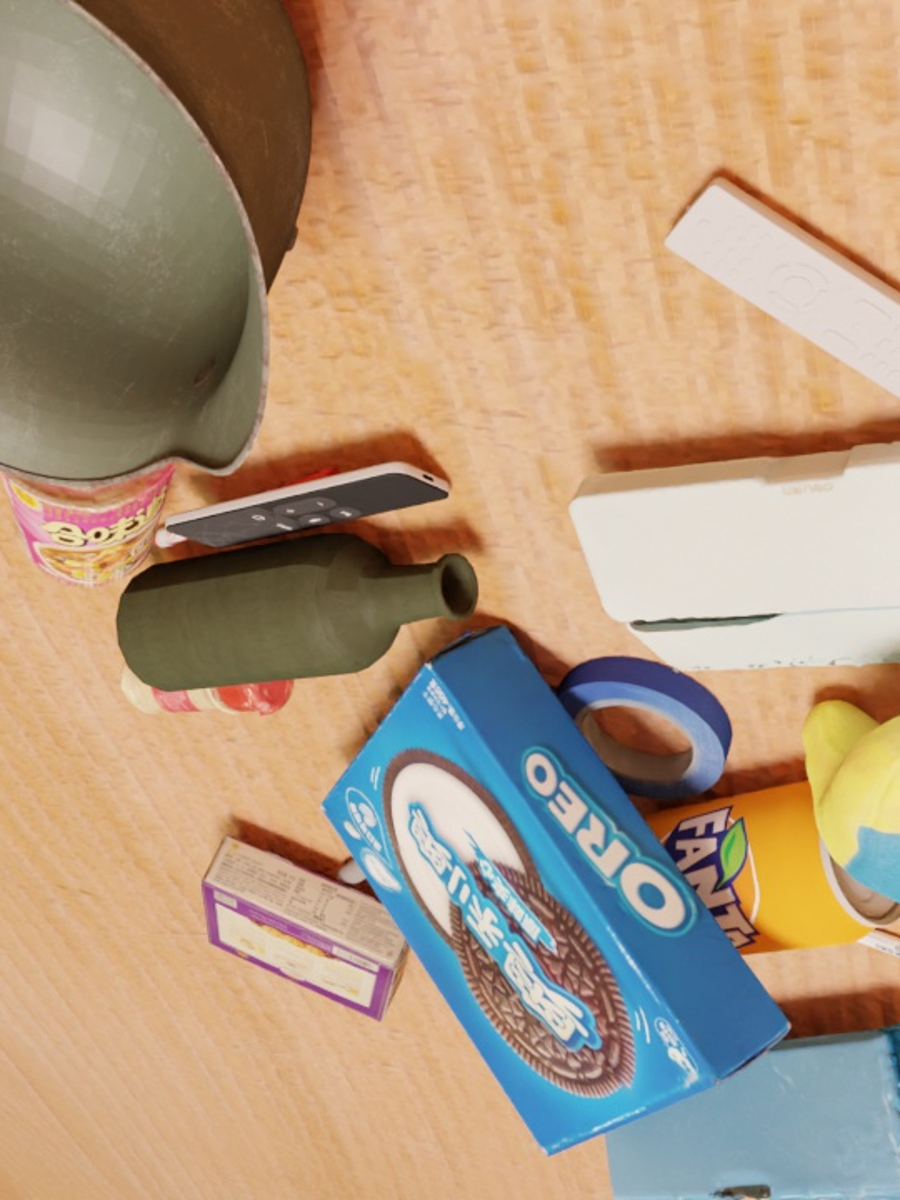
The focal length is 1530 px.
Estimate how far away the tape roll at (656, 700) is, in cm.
77.3
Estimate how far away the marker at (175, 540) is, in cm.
78.0
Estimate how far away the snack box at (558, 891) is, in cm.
79.8
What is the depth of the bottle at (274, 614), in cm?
77.2
